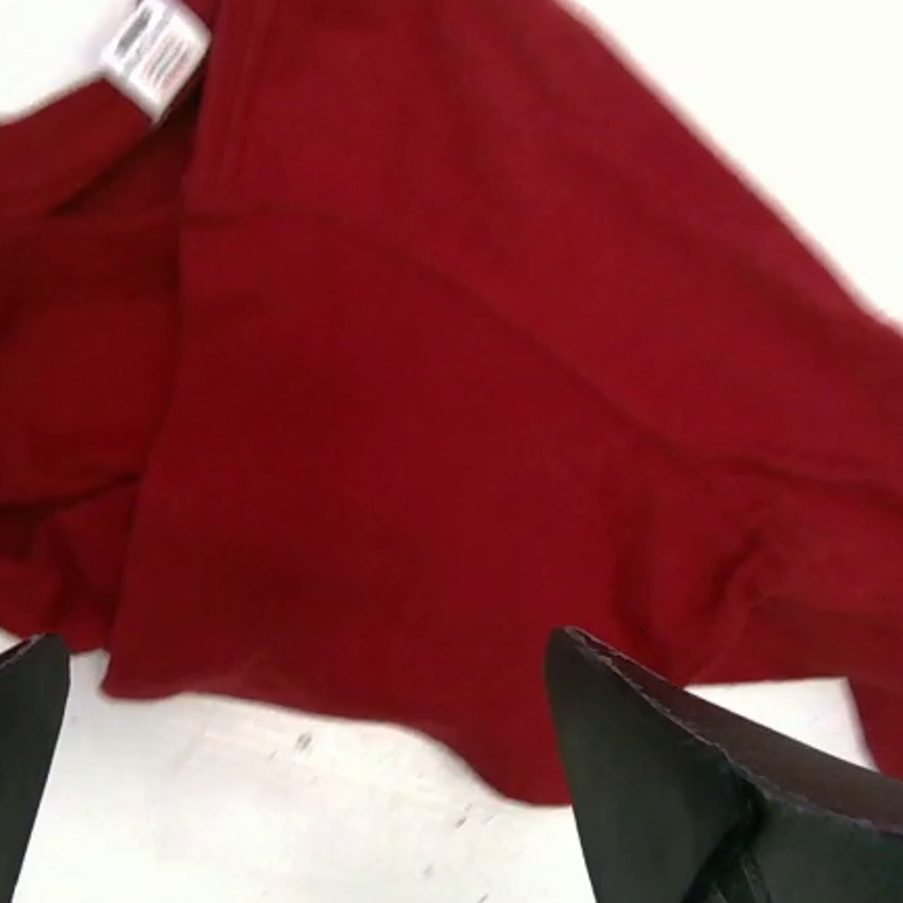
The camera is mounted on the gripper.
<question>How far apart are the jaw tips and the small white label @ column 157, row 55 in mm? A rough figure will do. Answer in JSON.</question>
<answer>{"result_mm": 175}</answer>
